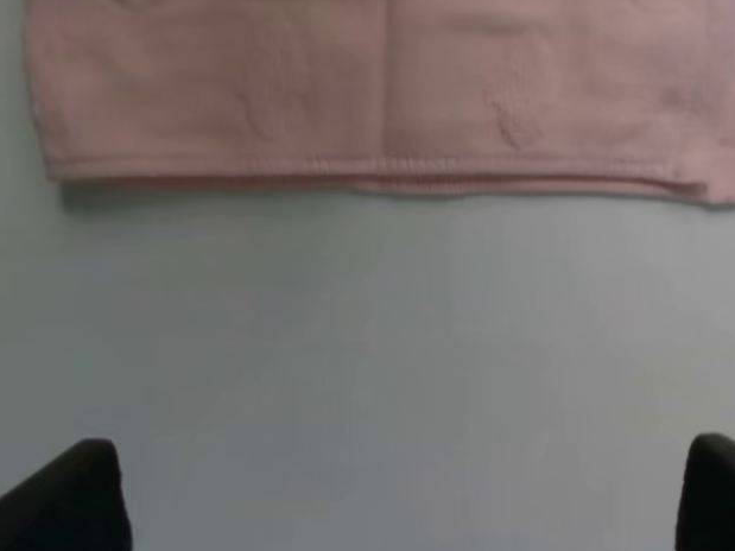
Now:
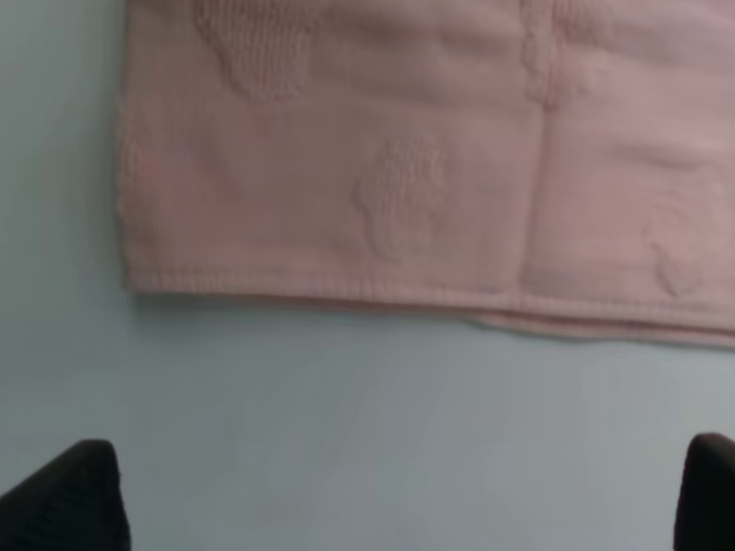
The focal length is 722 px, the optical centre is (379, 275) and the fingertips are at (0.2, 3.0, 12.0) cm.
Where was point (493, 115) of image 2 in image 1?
[342, 3]
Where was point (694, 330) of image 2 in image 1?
[541, 178]
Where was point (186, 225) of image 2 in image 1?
[91, 121]
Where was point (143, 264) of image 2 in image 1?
[59, 156]
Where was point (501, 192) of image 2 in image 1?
[357, 71]
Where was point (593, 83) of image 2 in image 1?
out of view
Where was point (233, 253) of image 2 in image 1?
[135, 143]
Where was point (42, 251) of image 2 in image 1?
out of view
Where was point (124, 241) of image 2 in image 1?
[42, 140]
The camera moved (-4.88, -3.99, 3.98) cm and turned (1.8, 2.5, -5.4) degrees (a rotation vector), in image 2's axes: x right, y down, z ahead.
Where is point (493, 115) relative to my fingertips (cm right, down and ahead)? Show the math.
Match in image 1: (342, 3)
Lens distortion: small
With the camera's turn undone = (342, 3) rotated by (-1.8, -2.5, 5.4) degrees = (335, 24)
Parallax in x = 335 − 493 = -158 px
Pixels from centre = 335 − 379 = -44 px
Depth = (focal length × move right − pixels from centre × move ahead) / parallax = (722 × (-4.88) − (-44) × 3.98) / (-158) = (-3523.36 − (-175.12)) / (-158) = -3348.24 / (-158) = 21.2 cm
Right of the camera = (x − centre x) × depth / focal length = (493 − 379) × 21.2 / 722 = 3.3 cm
Down from the camera = (y − centre y) × depth / focal length = (115 − 275) × 21.2 / 722 = -4.7 cm
From the fingertips = (right, down, depth) − fingertips = (3.3, -4.7, 21.2) − (0.2, 3.0, 12.0) = (3.1, -7.7, 9.2) cm
Would closing now pinch that exact spot? no
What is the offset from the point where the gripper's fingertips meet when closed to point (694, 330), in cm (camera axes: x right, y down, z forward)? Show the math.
Match in image 1: (541, 178)
Lens distortion: small
With the camera's turn undone = (541, 178) rotated by (-1.8, -2.5, 5.4) degrees = (515, 216)
Parallax in x = 515 − 694 = -179 px
Pixels from centre = 515 − 379 = 136 px
Depth = (focal length × move right − pixels from centre × move ahead) / parallax = (722 × (-4.88) − 136 × 3.98) / (-179) = (-3523.36 − 541.28) / (-179) = -4064.64 / (-179) = 22.7 cm
Right of the camera = (x − centre x) × depth / focal length = (694 − 379) × 22.7 / 722 = 9.9 cm
Down from the camera = (y − centre y) × depth / focal length = (330 − 275) × 22.7 / 722 = 1.7 cm
From the fingertips = (right, down, depth) − fingertips = (9.9, 1.7, 22.7) − (0.2, 3.0, 12.0) = (9.7, -1.3, 10.7) cm
Would closing now pinch that exact spot? no
